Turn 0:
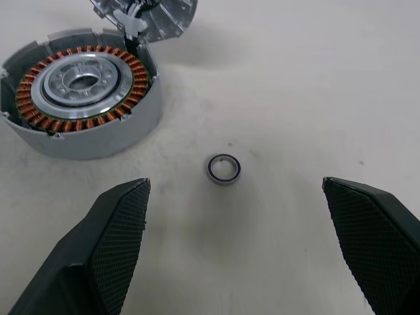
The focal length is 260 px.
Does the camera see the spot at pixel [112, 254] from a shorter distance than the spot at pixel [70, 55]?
Yes.

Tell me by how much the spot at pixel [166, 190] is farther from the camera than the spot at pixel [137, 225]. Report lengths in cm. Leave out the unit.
5.7

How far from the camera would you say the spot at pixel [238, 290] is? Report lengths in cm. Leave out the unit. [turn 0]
11.2

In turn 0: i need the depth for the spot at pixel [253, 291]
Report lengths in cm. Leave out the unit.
11.1

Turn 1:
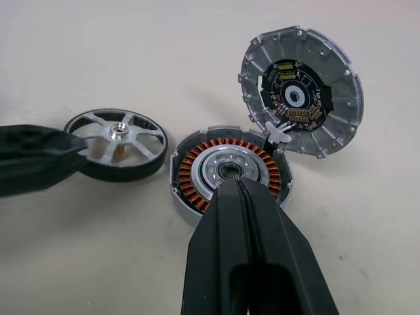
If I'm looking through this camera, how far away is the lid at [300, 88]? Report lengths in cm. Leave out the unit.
17.5

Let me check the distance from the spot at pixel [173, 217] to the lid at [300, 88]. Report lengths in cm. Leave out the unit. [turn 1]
13.1

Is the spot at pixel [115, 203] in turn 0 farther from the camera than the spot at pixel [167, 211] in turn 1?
No.

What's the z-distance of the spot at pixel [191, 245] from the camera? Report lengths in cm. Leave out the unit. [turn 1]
6.6

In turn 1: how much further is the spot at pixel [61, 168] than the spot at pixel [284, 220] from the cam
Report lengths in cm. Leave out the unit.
7.9

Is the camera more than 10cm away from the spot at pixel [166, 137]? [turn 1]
Yes.

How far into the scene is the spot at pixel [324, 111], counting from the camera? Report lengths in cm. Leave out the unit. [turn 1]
16.9

